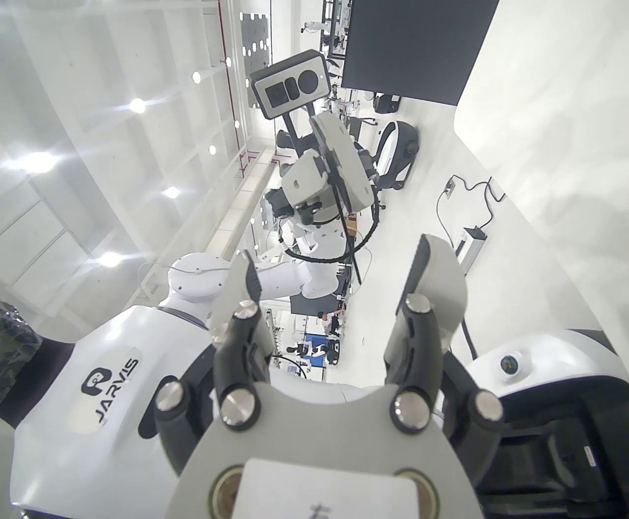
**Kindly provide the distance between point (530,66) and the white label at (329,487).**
About 0.453 m.

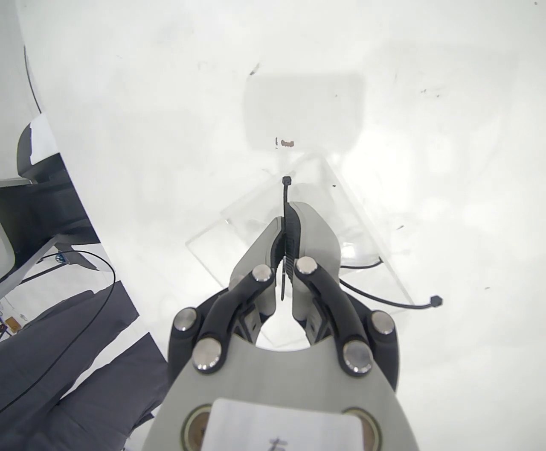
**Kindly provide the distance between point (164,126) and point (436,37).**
About 0.161 m.

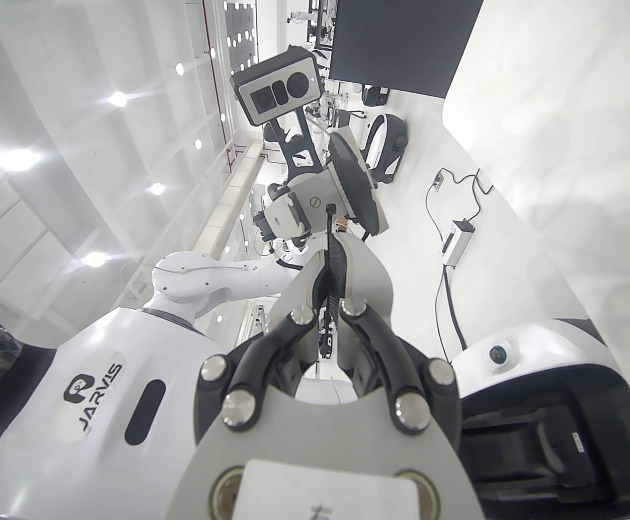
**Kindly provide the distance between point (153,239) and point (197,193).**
About 1.340 m.

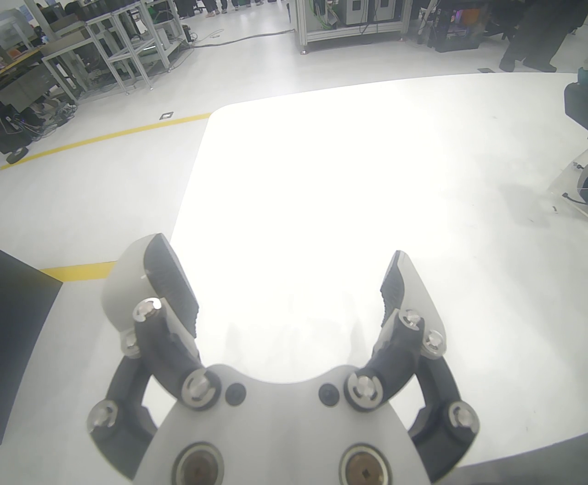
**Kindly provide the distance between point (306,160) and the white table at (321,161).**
About 0.024 m.

